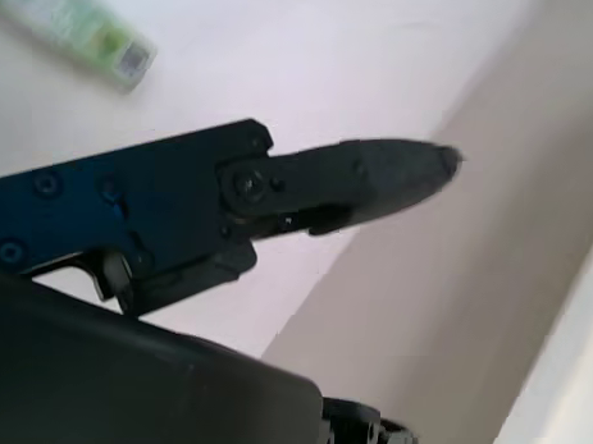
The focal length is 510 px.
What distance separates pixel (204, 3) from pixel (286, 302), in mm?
Approximately 346 mm
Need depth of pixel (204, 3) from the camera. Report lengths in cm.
Approximately 33.0 cm
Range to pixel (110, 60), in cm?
Approximately 29.4 cm
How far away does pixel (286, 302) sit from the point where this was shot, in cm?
Approximately 58.0 cm
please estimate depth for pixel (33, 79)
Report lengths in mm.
Approximately 264 mm
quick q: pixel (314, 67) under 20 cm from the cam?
No
